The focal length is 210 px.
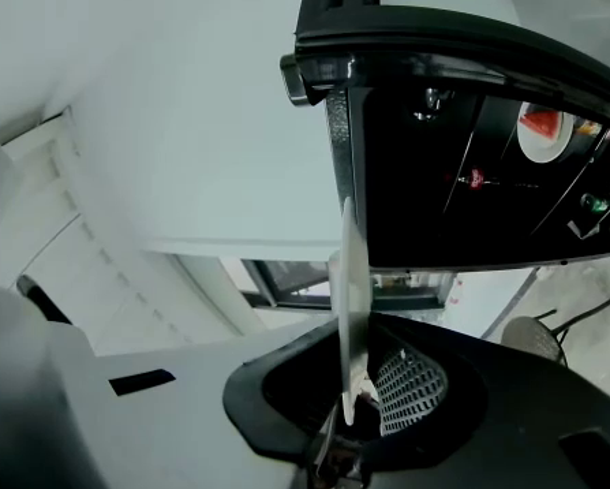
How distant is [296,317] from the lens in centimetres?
197.7

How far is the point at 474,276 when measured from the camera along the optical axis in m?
0.917

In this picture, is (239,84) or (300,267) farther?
(300,267)

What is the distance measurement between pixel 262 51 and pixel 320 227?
0.608 metres

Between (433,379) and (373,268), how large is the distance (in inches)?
12.39

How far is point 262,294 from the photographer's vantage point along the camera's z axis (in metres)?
1.777

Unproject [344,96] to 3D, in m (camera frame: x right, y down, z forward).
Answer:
(0.025, -0.113, 0.132)

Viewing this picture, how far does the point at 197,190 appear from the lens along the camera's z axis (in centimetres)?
82.9

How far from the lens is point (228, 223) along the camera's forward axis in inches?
36.07

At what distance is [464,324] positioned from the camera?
1.138 m

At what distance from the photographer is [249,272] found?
1.584 metres

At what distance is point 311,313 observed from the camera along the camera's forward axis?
175.0 cm

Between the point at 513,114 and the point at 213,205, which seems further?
the point at 213,205

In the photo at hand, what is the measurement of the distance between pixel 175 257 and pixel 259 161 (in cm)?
134.1

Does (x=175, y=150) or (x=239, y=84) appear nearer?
(x=239, y=84)

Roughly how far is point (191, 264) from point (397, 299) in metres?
1.663

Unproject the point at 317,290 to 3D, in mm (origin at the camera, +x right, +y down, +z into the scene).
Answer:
(95, 383, 1738)

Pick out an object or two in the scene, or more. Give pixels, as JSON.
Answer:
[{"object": "plate", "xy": [351, 277]}]
